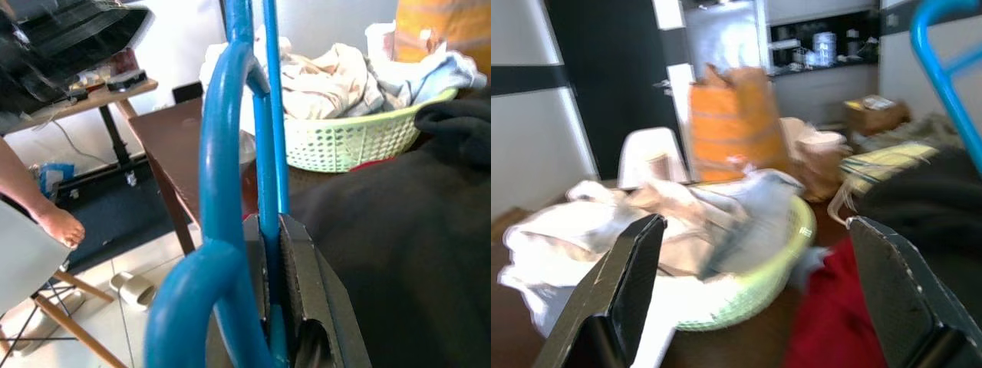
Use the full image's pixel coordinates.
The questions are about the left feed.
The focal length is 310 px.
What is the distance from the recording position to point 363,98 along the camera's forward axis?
17.03 inches

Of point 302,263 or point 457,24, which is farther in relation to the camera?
point 457,24

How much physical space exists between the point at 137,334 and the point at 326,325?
1261 mm

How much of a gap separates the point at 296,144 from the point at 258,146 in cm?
23.3

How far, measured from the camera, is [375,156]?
331 millimetres

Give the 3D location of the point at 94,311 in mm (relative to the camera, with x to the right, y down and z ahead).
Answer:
(-597, 521, 1233)

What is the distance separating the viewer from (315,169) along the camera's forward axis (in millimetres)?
351

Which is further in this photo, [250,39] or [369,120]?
[369,120]

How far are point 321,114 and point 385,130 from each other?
0.126 m

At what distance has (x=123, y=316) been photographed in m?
1.192

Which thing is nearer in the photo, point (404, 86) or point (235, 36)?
point (235, 36)

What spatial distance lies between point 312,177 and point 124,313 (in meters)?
1.131

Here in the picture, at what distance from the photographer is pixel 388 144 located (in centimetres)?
32.3

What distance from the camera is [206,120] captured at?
0.060 meters

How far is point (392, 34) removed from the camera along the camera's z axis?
461 mm

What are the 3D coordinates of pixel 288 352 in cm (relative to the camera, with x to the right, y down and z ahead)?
(1.0, 3.8, 6.8)

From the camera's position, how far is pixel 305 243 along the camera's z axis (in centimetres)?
8.2

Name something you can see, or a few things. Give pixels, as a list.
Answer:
- blue bar [265, 193]
